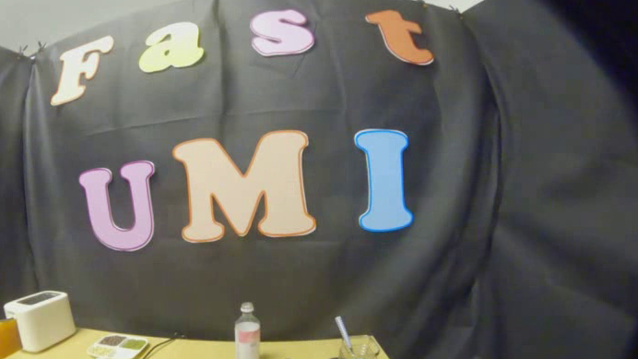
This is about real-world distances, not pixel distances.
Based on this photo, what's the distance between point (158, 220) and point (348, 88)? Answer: about 709 mm
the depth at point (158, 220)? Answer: about 733 mm
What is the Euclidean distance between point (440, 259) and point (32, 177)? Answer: about 1399 mm
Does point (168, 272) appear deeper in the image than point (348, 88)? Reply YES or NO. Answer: NO
